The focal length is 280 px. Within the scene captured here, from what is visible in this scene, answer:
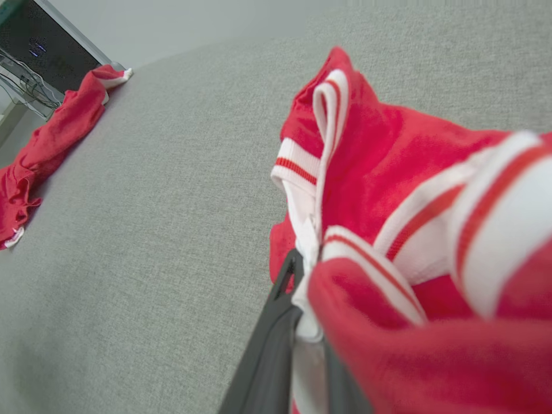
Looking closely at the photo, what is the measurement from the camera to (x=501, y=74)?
0.515 feet

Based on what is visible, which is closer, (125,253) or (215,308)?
(215,308)

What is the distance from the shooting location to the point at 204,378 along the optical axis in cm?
15.3

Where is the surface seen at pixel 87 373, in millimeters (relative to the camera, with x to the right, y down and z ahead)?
(-143, 127, 215)

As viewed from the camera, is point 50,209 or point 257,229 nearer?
point 257,229

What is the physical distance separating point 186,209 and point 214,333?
10.3cm

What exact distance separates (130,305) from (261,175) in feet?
0.462

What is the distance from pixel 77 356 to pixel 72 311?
42 millimetres

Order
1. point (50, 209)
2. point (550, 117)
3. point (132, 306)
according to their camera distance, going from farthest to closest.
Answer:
1. point (50, 209)
2. point (132, 306)
3. point (550, 117)

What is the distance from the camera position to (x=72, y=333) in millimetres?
240

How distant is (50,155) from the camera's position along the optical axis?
0.378 metres

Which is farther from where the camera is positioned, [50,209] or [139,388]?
[50,209]

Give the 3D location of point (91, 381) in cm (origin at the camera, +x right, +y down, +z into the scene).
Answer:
(-13.7, 13.0, 20.9)

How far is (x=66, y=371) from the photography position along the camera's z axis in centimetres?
22.7

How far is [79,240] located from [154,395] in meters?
0.187

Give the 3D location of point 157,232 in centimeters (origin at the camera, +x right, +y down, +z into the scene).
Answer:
(-9.5, 2.1, 23.7)

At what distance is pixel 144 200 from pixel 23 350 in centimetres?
18.6

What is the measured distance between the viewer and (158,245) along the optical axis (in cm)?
23.1

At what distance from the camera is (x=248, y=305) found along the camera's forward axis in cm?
16.0

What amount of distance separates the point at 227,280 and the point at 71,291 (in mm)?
176

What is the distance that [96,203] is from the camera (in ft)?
0.997

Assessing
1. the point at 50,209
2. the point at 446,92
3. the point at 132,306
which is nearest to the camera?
the point at 446,92

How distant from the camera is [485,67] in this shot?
16.4 centimetres
